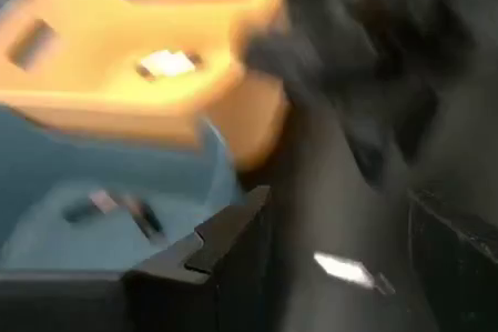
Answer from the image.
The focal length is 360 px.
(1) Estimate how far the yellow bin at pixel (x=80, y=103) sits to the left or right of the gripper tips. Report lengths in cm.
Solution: 16.7 centimeters to the left.
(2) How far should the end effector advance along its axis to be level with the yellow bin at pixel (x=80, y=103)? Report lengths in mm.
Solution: Approx. 147 millimeters.
